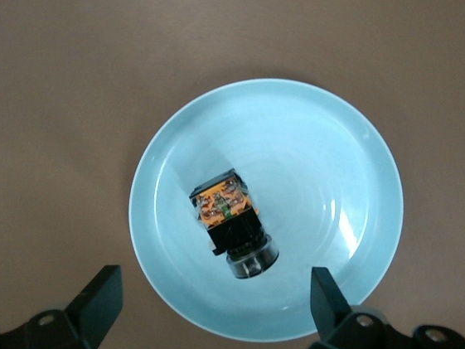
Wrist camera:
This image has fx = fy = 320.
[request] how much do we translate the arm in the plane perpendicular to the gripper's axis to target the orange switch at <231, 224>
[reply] 7 mm right and 19 mm up.
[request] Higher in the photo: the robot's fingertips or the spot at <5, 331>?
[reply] The robot's fingertips are higher in the photo.
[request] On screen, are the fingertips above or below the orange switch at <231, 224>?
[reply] In the camera image, the fingertips are below the orange switch at <231, 224>.
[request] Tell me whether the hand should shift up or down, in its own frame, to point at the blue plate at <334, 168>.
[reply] In the tool frame, pointing straight at the blue plate at <334, 168> requires the gripper to move up.
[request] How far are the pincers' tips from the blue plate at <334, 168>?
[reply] Around 117 mm to the blue plate at <334, 168>.
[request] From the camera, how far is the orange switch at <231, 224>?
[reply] The camera is 205 mm from the orange switch at <231, 224>.
